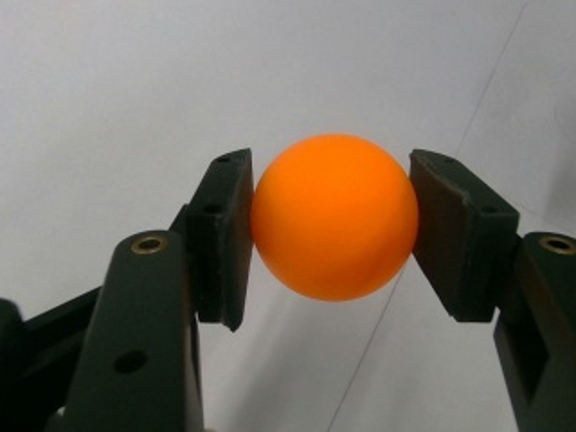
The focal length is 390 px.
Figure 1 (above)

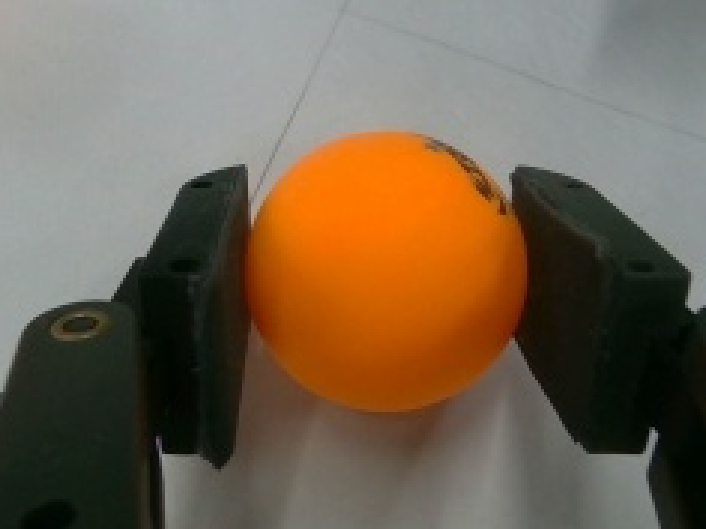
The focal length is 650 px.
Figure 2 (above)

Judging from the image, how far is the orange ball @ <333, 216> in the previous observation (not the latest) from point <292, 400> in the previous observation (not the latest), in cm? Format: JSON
{"answer_cm": 9.5}
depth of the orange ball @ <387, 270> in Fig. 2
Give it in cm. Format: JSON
{"answer_cm": 7.1}
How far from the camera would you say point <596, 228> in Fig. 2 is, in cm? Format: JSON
{"answer_cm": 8.2}
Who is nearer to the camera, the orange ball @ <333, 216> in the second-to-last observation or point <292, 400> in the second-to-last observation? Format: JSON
{"answer": "orange ball @ <333, 216> in the second-to-last observation"}
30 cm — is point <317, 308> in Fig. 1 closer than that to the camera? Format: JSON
{"answer": true}
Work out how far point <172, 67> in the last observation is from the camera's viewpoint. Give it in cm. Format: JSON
{"answer_cm": 13.5}
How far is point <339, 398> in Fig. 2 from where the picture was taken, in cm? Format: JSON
{"answer_cm": 8.3}
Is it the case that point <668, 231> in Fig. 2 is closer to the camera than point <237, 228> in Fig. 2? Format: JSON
{"answer": false}
